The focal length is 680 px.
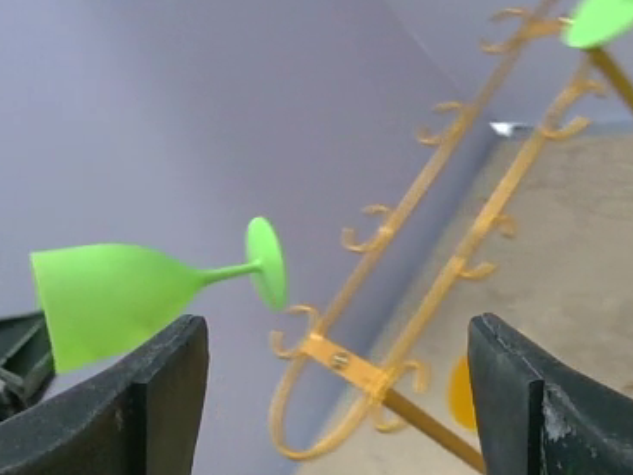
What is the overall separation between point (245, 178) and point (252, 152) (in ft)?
0.110

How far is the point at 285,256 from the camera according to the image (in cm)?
89.0

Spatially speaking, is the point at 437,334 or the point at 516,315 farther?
the point at 437,334

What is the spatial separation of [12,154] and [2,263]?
11.8 cm

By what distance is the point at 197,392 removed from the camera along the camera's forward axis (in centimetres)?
13.8

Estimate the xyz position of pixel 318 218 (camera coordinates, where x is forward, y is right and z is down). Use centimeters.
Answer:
(90.8, 0.3, -2.5)

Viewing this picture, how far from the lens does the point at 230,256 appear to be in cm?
85.7

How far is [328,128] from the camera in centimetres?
90.4

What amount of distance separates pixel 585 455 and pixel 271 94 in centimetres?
81.9

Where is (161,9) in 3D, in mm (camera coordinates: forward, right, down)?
(796, -179, -263)

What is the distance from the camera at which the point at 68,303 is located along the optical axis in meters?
0.431

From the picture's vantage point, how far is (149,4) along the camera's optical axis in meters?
0.789

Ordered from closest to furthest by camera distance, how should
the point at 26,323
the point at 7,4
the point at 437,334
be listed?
the point at 26,323 < the point at 7,4 < the point at 437,334

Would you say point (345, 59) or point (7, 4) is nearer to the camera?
point (7, 4)

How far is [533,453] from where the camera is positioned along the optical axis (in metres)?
0.097

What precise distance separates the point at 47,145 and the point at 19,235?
103 millimetres

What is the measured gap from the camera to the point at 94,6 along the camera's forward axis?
0.765m

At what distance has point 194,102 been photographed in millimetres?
822

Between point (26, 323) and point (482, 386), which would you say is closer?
point (482, 386)

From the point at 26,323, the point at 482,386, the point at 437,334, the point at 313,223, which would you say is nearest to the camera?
the point at 482,386

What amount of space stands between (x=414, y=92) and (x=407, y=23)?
0.094 meters

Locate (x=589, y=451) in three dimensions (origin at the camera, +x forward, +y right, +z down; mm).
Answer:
(75, 31, 24)

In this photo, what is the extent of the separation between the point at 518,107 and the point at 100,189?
57.1 centimetres
